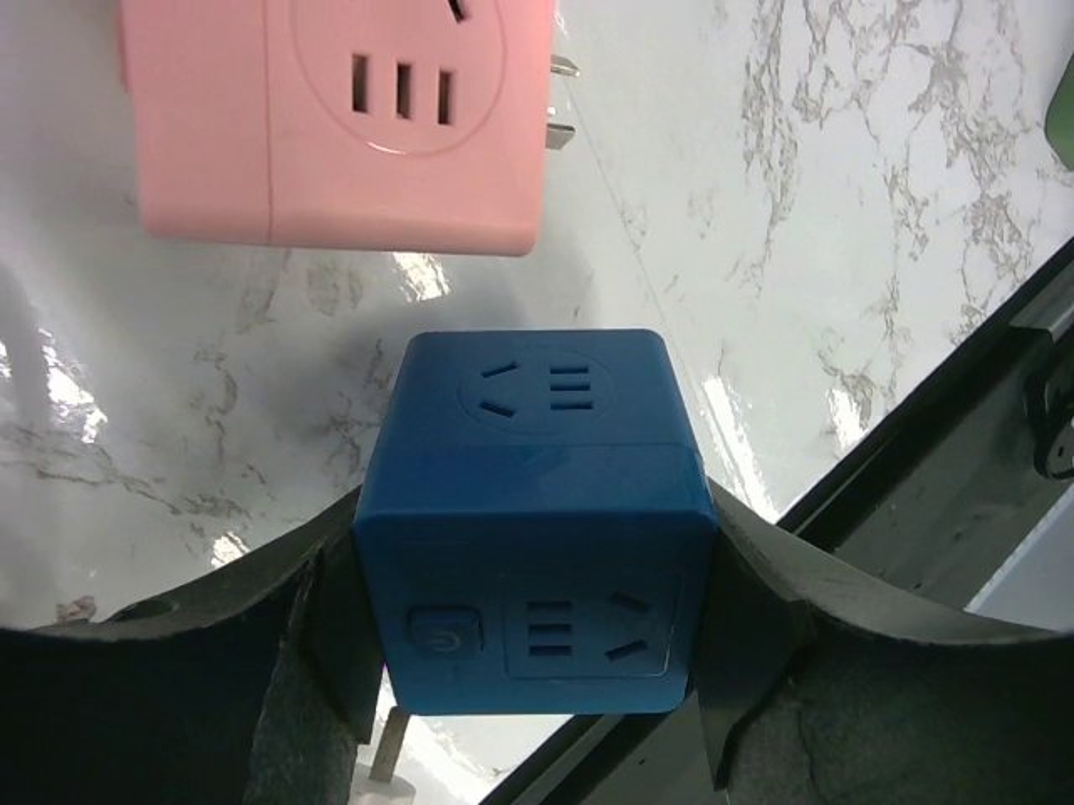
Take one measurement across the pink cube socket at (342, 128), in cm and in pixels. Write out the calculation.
True span ≈ 5.8 cm
Opposite edges: (135, 128), (546, 128)
Span in pixels = 546 − 135 = 411 px
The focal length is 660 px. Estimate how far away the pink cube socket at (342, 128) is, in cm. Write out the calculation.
Depth = focal length × true span / span in pixels = 660 × 5.8 / 411 = 9.3 cm
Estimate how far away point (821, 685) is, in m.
0.071
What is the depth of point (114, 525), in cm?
14.4
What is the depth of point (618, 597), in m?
0.111
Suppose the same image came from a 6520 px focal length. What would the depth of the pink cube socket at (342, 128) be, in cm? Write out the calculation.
Depth = focal length × true span / span in pixels = 6520 × 5.8 / 411 = 92.0 cm
